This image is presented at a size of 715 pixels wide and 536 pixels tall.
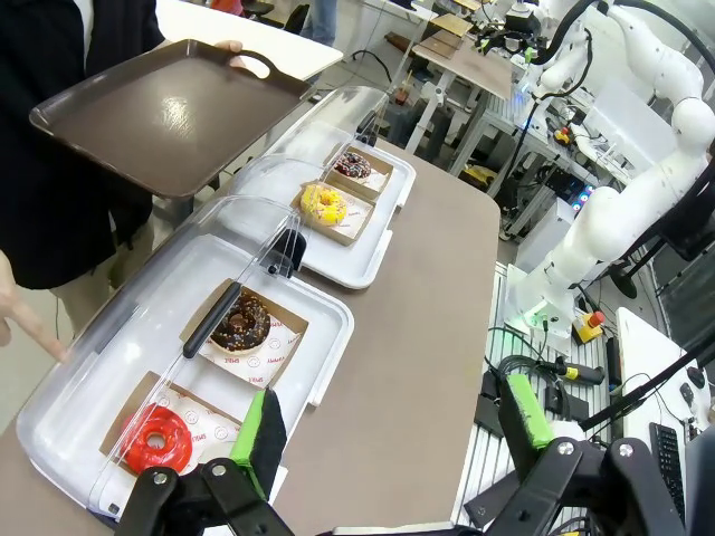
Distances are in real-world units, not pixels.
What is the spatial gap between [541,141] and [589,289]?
45.47 inches

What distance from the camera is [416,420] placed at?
584mm

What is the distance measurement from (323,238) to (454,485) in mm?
480

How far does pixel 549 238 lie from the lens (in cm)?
218.1

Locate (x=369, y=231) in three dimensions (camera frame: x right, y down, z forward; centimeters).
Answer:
(2.6, -8.1, 79.6)

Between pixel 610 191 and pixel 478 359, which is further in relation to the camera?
pixel 610 191

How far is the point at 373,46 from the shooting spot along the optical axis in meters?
3.608

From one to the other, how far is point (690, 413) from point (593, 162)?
1.648 metres

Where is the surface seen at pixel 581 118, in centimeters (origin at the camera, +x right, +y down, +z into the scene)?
(157.4, -107.4, 238.1)

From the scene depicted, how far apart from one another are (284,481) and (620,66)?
4.037m

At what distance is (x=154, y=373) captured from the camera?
0.476 metres

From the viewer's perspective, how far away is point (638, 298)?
108.54 inches

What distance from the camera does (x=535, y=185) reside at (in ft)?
7.711

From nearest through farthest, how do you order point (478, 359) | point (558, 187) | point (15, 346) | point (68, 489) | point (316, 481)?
point (68, 489)
point (316, 481)
point (478, 359)
point (15, 346)
point (558, 187)

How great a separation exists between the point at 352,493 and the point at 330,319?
0.871 feet

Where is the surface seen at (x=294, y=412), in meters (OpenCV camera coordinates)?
(-0.082, 0.187, 0.517)

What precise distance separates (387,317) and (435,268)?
183mm

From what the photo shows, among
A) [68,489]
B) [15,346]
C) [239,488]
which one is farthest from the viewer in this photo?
[15,346]

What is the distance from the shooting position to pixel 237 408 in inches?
19.58

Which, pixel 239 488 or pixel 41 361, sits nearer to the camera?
pixel 239 488

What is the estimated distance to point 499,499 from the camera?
0.663m

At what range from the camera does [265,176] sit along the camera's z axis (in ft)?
2.575

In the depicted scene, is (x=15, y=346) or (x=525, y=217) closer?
(x=15, y=346)
